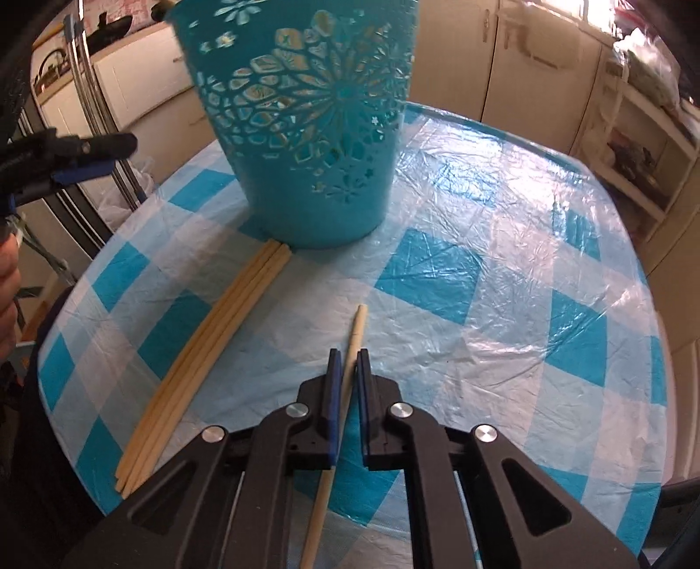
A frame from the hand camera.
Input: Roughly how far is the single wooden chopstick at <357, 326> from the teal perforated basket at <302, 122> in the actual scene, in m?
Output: Around 0.100 m.
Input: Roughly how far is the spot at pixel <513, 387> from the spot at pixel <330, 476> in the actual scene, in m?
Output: Around 0.101 m.
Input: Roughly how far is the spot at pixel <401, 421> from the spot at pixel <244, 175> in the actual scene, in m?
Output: Around 0.133 m.
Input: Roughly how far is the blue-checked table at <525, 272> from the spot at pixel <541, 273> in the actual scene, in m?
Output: Around 0.015 m.
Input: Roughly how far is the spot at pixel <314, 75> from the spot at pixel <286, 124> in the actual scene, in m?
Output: Around 0.024 m.
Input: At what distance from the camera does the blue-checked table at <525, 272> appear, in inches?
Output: Approximately 6.0 in.
